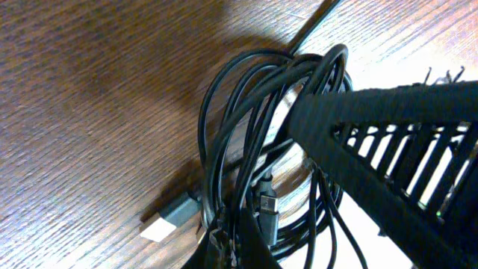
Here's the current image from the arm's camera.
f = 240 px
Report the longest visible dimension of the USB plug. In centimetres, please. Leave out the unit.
2.9
